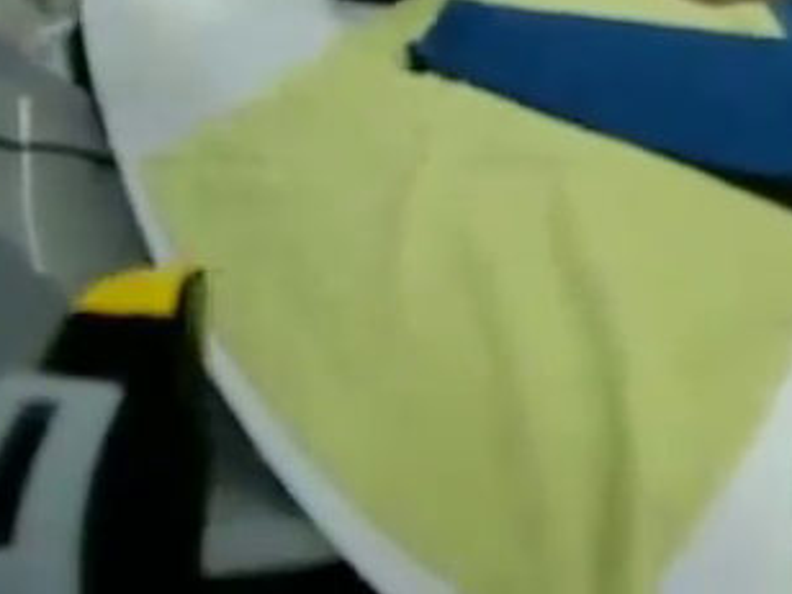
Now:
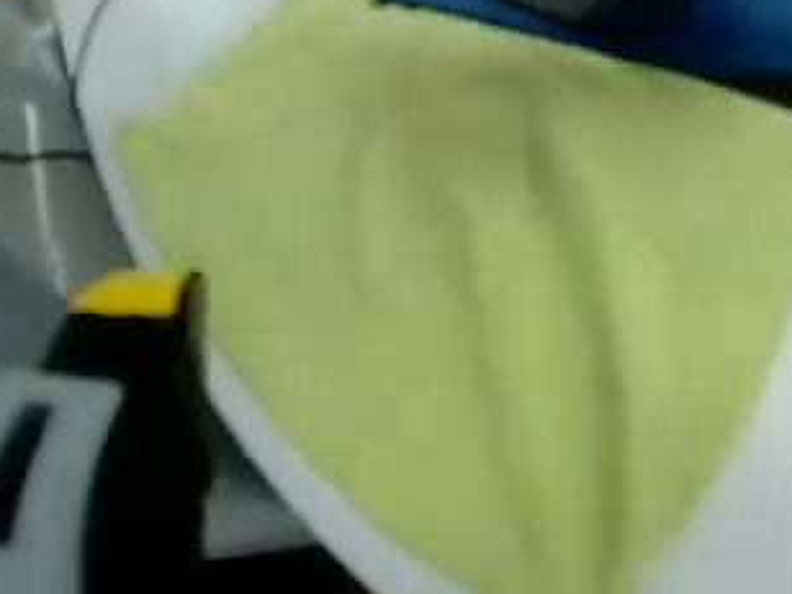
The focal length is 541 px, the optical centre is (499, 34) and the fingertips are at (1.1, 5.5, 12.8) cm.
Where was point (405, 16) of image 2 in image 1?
[436, 84]
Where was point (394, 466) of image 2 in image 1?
[414, 490]
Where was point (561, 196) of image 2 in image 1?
[574, 267]
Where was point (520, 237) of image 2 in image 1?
[534, 300]
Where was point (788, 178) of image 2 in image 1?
[782, 276]
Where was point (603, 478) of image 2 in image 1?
[610, 508]
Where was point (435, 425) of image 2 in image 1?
[454, 457]
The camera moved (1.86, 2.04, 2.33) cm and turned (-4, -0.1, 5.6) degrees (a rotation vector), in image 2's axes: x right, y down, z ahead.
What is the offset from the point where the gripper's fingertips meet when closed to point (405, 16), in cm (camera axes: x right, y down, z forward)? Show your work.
Same point in image 1: (436, 84)
Lens distortion: small
Corrected for the turn = (436, 84) rotated by (4, 0.1, -5.6) degrees = (441, 52)
Parallax in x = 441 - 405 = 36 px
Pixels from centre = 441 - 499 = -58 px
Depth = (focal length * move right - pixels from centre * move ahead) / parallax = (541 * 1.86 - (-58) * 2.33) / 36 = (1006.26 - (-135.14)) / 36 = 1141.4 / 36 = 31.7 cm
Right of the camera = (x - centre x) * depth / focal length = (405 - 499) * 31.7 / 541 = -5.5 cm
Down from the camera = (y - centre y) * depth / focal length = (16 - 34) * 31.7 / 541 = -1.1 cm
Offset = (right, down, depth) - fingertips = (-5.5, -1.1, 31.7) - (1.1, 5.5, 12.8) = (-6.6, -6.6, 18.9) cm
Between the fingers? no
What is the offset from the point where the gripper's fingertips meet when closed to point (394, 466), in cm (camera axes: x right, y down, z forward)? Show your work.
Same point in image 1: (414, 490)
Lens distortion: too large to triangulate
Estimated depth ~ 13.4 cm
Right of the camera ~ -3.5 cm
Down from the camera ~ 14.3 cm
Offset = (right, down, depth) - fingertips = (-3.5, 14.3, 13.4) - (1.1, 5.5, 12.8) = (-4.6, 8.8, 0.6) cm
Between the fingers? no
